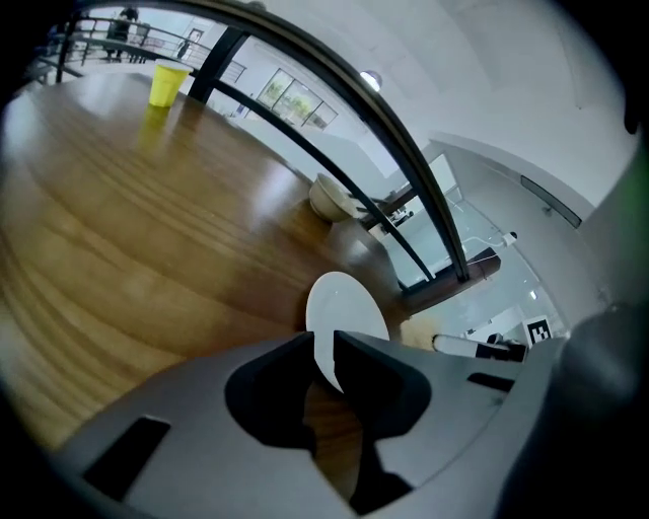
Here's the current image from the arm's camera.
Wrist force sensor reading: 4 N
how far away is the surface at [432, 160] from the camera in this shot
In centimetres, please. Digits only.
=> 249.6
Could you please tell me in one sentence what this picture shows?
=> A wide-angle view from a gripper shows its dark fingers at a white oval plate on a wooden table, with a yellow cup and a pale bowl further away.
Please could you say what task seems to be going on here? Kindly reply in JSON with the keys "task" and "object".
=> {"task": "grasping or placing an object on a table", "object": "white plate"}
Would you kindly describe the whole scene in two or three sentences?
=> A gripper with black fingers is positioned at a white plate on a glossy wood-grain table, which also holds a pale bowl and a yellow cup. A dark railing runs along the edge of the table. Beyond it is a bright indoor space with white walls, a window and another railing in the distance.
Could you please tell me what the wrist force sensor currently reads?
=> It reads 4 N.
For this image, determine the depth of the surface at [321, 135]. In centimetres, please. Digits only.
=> 157.6
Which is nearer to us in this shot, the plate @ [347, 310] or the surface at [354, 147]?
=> plate @ [347, 310]
